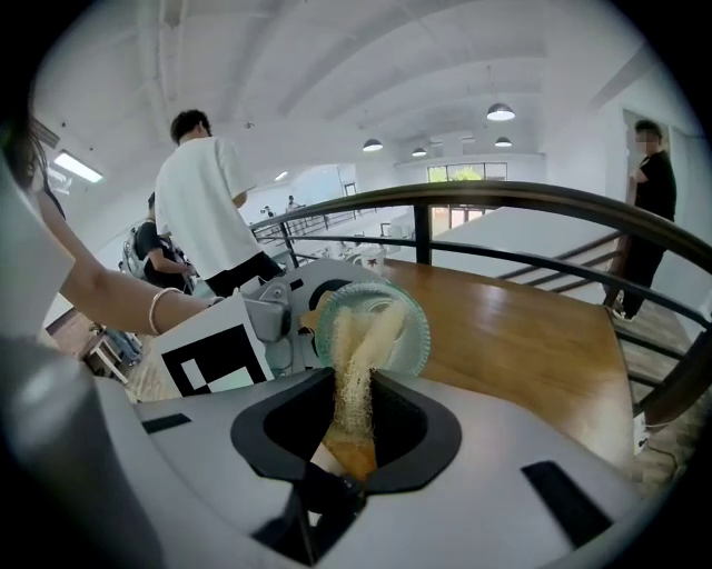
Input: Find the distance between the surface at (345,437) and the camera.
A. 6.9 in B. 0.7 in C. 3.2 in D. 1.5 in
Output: C. 3.2 in
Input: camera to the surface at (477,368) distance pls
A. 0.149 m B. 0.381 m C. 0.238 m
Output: C. 0.238 m
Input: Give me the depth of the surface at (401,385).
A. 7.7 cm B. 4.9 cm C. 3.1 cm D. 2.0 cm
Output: A. 7.7 cm
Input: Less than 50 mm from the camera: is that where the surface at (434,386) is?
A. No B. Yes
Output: A. No
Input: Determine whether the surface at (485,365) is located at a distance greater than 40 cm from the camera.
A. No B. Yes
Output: A. No
